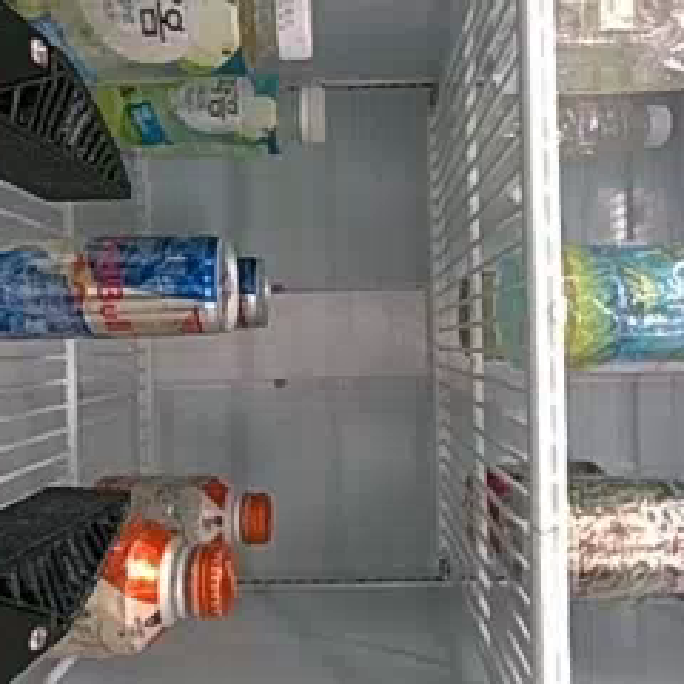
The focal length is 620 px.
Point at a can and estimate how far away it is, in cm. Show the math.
Pixel: (132, 286)
Opposite edges: (98, 237), (98, 337)
Size in pixels = 337 - 237 = 100 px
Actual size ≈ 5.0 cm
Depth = focal length · actual size / size in pixels = 620 · 5.0 / 100 = 31.0 cm
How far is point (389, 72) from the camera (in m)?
0.548
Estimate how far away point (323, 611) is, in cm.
51.8
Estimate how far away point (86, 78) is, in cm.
32.2
